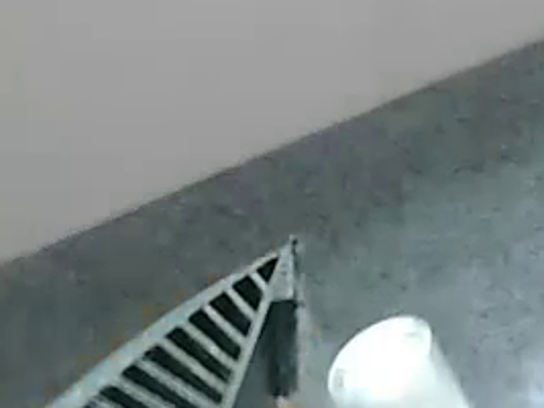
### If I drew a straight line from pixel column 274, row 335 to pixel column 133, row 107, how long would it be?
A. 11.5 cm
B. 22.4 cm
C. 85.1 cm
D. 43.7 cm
D. 43.7 cm

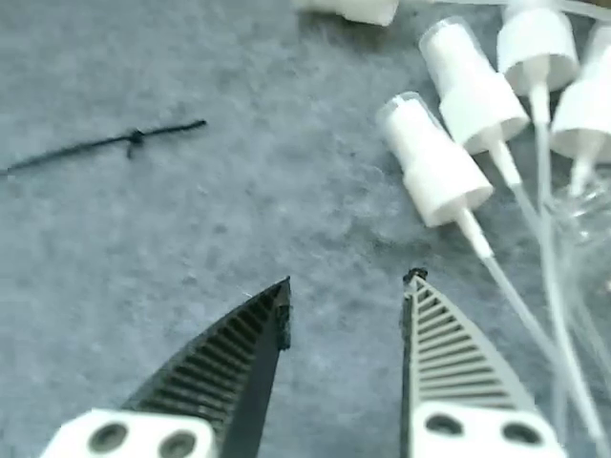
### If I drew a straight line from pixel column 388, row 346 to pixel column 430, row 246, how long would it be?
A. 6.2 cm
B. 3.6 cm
B. 3.6 cm

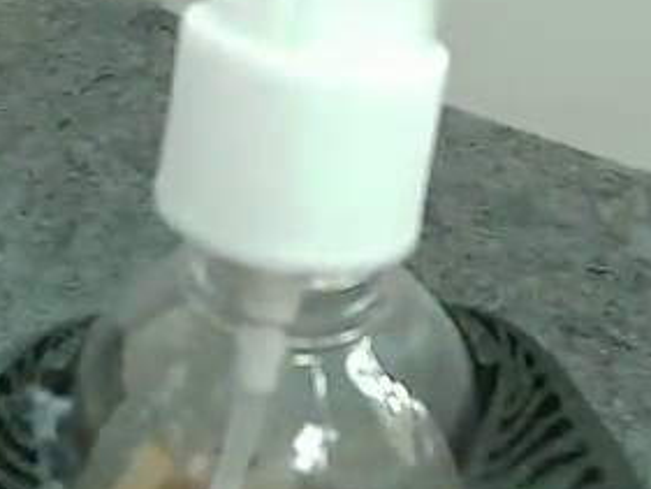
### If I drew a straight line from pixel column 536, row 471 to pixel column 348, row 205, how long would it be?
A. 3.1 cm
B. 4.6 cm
A. 3.1 cm

